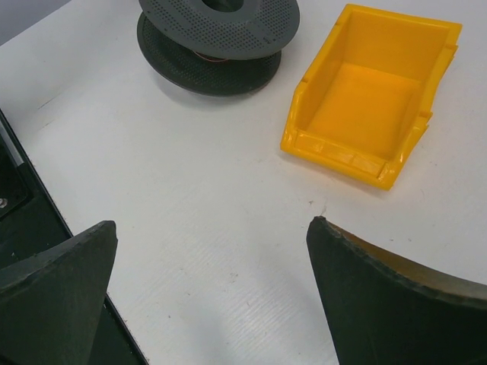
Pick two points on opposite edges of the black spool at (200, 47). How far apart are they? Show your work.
Physical span ≈ 17.5 cm
Endpoints: (140, 47), (282, 47)
Span in the image = 282 − 140 = 142 px
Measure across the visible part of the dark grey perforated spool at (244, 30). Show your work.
Physical span ≈ 16.2 cm
Endpoints: (159, 30), (296, 30)
Span in the image = 296 − 159 = 137 px
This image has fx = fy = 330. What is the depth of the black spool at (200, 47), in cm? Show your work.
Distance = focal length × physical span / span in the image = 330 × 17.5 / 142 = 40.7 cm
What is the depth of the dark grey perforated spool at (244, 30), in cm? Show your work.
Distance = focal length × physical span / span in the image = 330 × 16.2 / 137 = 39.0 cm
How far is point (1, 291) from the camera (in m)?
0.070
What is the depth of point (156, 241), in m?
0.373
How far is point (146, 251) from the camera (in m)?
0.370
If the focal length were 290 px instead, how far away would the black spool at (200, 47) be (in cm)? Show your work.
Distance = focal length × physical span / span in the image = 290 × 17.5 / 142 = 35.7 cm
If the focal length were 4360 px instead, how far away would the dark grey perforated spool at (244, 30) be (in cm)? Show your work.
Distance = focal length × physical span / span in the image = 4360 × 16.2 / 137 = 515.6 cm
